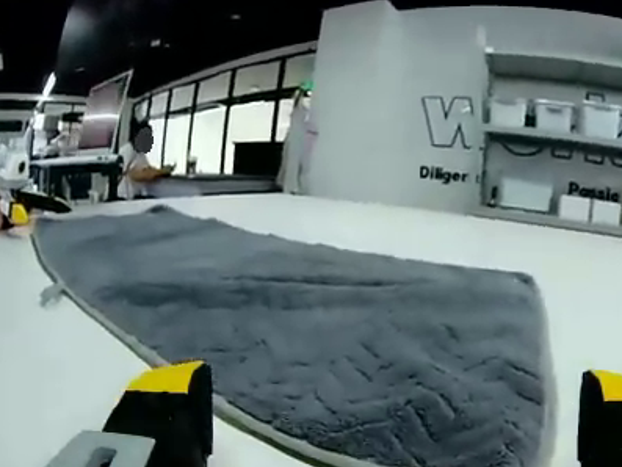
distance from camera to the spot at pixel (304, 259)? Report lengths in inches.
~14.7 in
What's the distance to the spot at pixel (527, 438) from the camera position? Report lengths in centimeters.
~9.5 cm
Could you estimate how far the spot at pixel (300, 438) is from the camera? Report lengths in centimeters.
~11.5 cm
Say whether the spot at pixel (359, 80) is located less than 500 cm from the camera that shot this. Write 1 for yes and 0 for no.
1
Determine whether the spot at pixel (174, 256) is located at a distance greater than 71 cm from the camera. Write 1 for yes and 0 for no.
0
